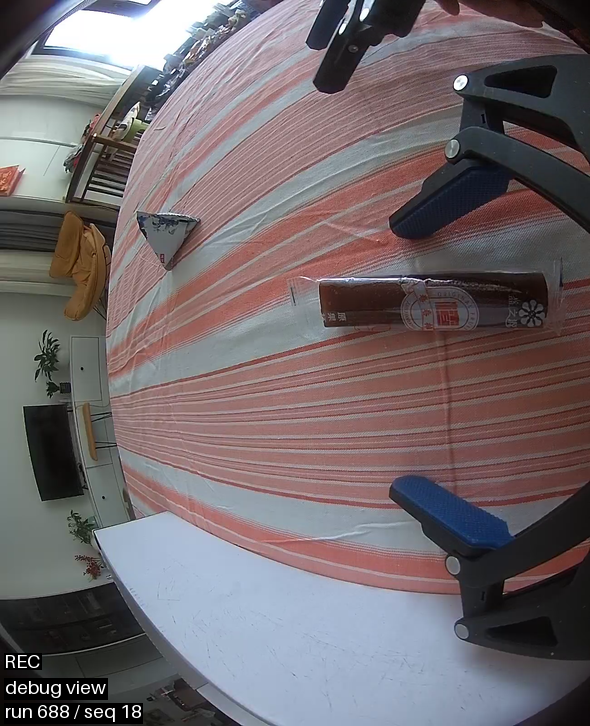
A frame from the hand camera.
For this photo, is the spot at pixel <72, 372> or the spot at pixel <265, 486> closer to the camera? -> the spot at pixel <265, 486>
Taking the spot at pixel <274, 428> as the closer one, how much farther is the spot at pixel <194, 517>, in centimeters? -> 6.6 cm
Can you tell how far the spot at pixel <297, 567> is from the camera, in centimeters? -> 14.6 cm
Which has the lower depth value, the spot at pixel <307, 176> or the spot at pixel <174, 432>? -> the spot at pixel <307, 176>
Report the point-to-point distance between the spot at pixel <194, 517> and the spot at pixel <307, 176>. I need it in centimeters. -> 29.4 cm
